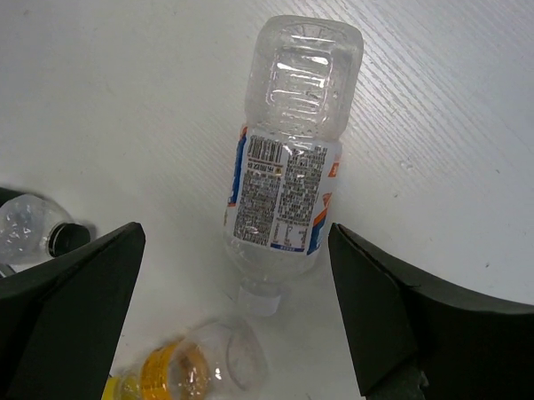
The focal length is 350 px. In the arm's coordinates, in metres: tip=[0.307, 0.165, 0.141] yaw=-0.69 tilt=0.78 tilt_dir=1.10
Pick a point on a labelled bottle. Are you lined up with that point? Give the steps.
Labelled bottle: pixel (306, 63)
Going straight down, the gripper lands at: (262, 205)
Gap right in the image ≈ 0.024 m
Gap up in the image ≈ 0.084 m
Image right, in the arm's axes = (cos(yaw), sin(yaw)) = (cos(-0.69), sin(-0.69)) = (0.771, -0.637)
Image up, in the arm's axes = (-sin(yaw), cos(yaw)) = (0.637, 0.771)
Move = gap right · image right + gap up · image up = 0.024 · (0.771, -0.637) + 0.084 · (0.637, 0.771) = (0.072, 0.049) m
New position = tip + move = (0.307, 0.165) + (0.072, 0.049) = (0.379, 0.214) m
Length of the move = √(0.072² + 0.049²) = 0.087 m
Lined up (within 0.02 m)? 0.087 ≥ 0.02, so no
